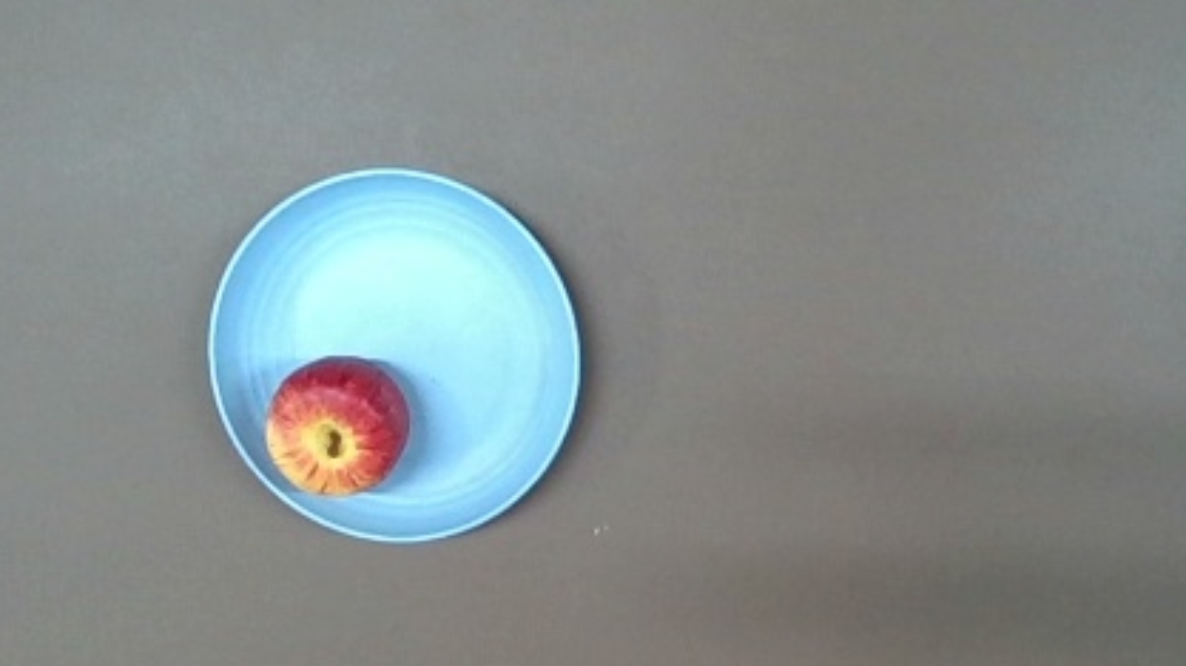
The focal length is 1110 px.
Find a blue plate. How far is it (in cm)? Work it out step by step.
Pixel: (405, 271)
Edges: (211, 355), (578, 355)
Size in the image = 578 - 211 = 367 px
Physical size: about 19.7 cm
Distance from the camera = focal length * physical size / size in the image = 1110 * 19.7 / 367 = 59.6 cm
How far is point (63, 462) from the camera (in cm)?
62.0
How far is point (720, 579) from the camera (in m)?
0.63
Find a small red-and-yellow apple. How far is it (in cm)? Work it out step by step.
Pixel: (342, 408)
Edges: (268, 425), (408, 425)
Size in the image = 408 - 268 = 140 px
Physical size: about 6.9 cm
Distance from the camera = focal length * physical size / size in the image = 1110 * 6.9 / 140 = 54.7 cm
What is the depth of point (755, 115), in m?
0.59
